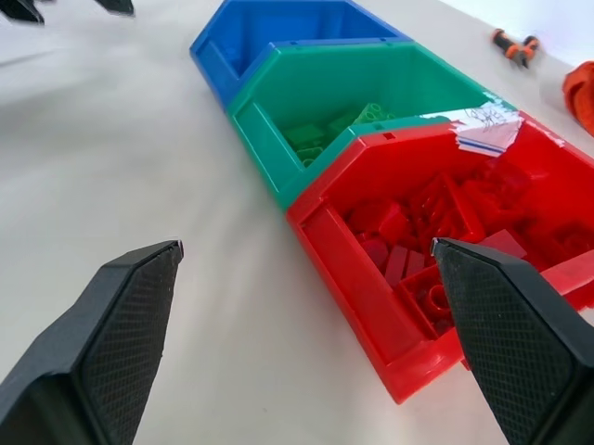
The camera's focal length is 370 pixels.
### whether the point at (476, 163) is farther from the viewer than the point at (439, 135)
Yes.

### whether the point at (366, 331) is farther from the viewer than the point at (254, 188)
No.

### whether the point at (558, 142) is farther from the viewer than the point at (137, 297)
Yes.

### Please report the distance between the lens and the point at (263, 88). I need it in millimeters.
About 273 mm.

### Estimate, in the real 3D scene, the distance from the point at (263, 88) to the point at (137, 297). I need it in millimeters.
About 231 mm.

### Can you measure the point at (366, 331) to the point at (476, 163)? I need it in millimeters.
About 157 mm.

